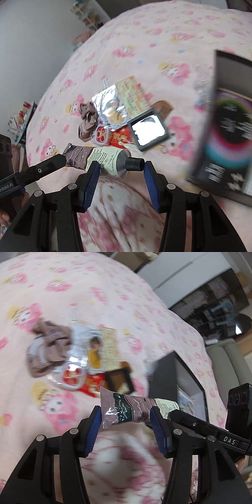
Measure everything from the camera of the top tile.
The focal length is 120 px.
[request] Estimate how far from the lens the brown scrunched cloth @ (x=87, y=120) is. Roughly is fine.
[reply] It's 12 inches away.
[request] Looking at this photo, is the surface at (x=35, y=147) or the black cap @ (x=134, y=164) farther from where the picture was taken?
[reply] The surface at (x=35, y=147), it's more distant.
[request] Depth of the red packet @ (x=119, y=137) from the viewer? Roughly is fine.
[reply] 11 inches from the camera.
